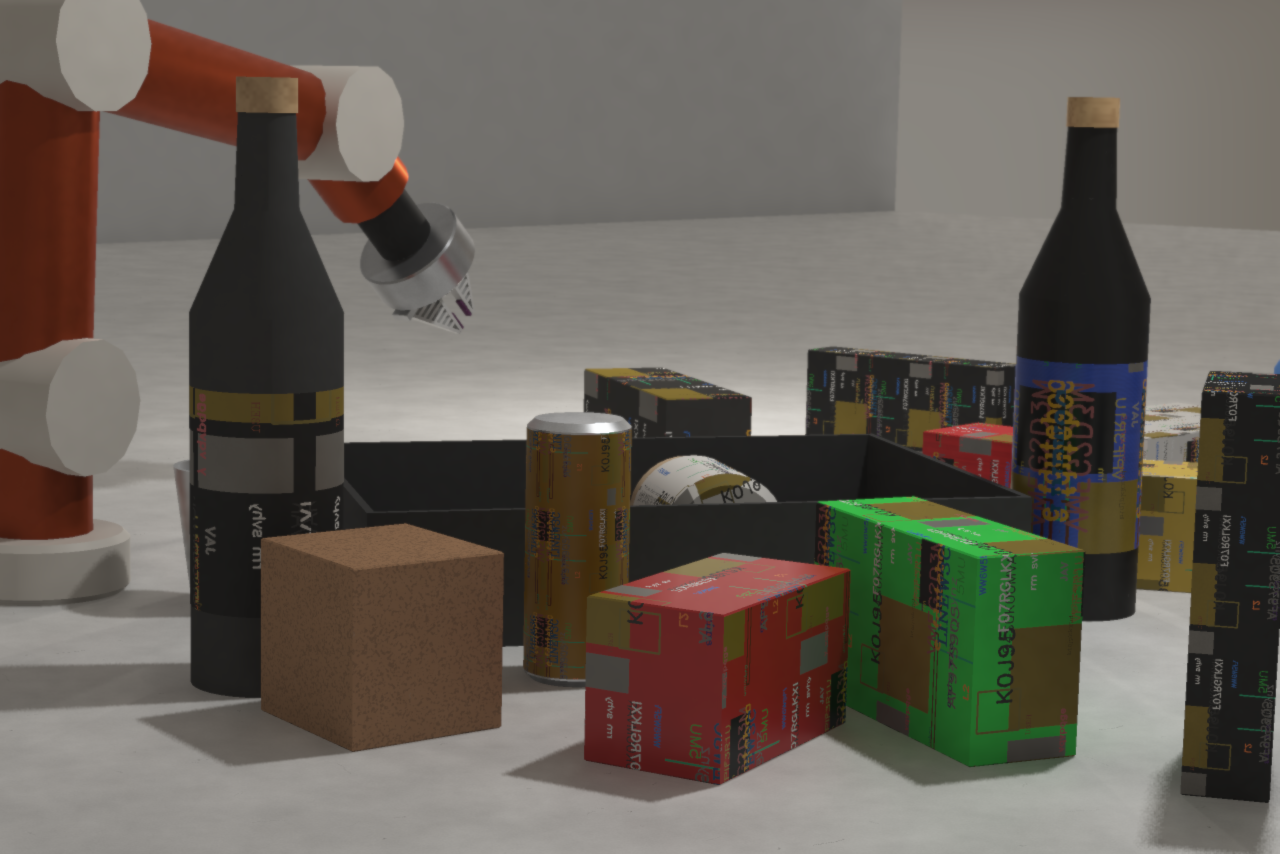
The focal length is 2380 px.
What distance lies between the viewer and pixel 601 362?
2.693m

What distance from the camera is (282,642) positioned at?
1.119 meters

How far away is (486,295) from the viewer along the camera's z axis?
140.75 inches

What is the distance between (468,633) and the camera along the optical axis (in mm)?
1102

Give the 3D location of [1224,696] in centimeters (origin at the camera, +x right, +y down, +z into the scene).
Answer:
(25.1, 11.6, 102.2)

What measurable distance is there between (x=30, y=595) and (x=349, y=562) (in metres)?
0.357

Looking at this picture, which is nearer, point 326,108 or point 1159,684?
point 1159,684

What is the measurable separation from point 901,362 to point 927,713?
0.891 meters

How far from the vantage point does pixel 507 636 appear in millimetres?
1285

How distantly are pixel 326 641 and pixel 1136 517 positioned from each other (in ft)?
1.744

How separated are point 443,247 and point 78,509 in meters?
0.406

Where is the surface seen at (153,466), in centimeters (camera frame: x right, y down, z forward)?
(-38.4, 3.1, 187.8)

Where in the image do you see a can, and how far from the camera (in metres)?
(572, 534), 1.185 metres

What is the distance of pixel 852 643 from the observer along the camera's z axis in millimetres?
1165

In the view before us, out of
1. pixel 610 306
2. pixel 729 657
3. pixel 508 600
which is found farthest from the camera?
pixel 610 306

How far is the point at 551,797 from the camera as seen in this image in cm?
101.0

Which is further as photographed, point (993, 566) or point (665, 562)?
point (665, 562)

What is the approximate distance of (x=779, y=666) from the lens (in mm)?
1073
